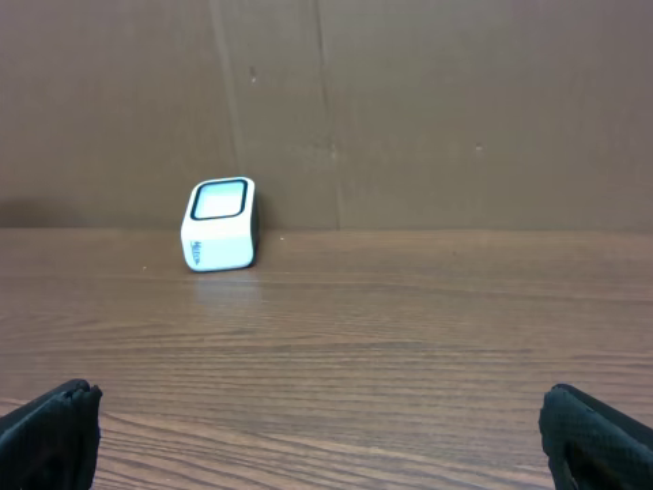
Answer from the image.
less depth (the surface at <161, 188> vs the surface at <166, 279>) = surface at <166, 279>
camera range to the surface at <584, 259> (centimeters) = 50
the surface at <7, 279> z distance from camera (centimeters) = 62
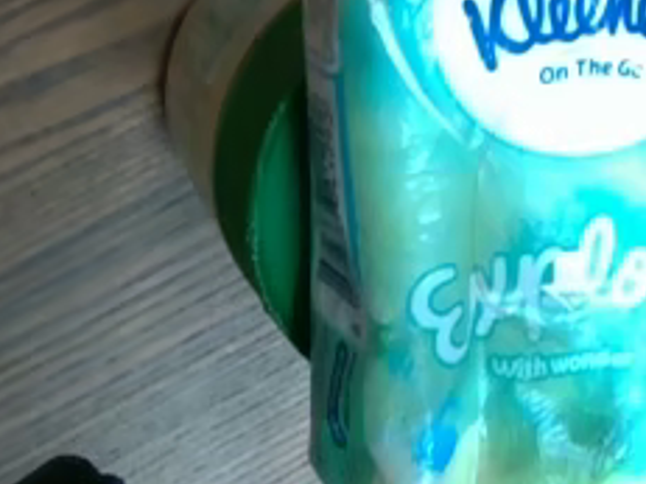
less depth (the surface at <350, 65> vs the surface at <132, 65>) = surface at <350, 65>
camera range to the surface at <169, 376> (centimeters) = 22
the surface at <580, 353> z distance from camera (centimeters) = 11
